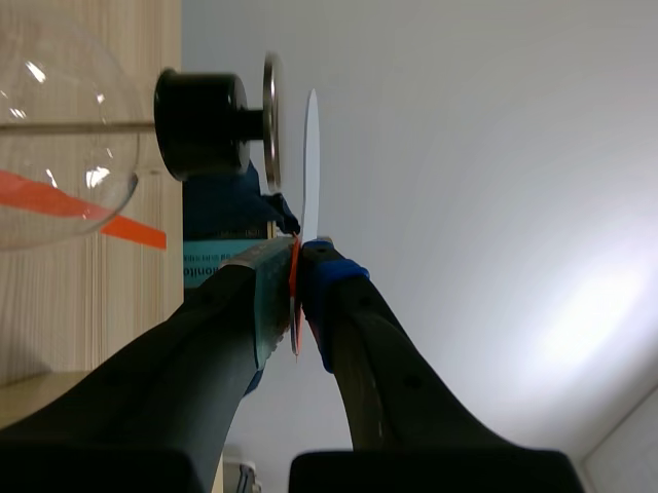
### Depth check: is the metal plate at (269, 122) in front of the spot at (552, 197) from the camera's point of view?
Yes

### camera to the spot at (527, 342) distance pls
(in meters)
1.568

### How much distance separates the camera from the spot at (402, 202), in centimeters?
113.7

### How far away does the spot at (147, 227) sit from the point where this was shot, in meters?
0.409

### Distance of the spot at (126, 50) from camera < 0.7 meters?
Yes

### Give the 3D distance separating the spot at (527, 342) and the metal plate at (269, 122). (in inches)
66.4

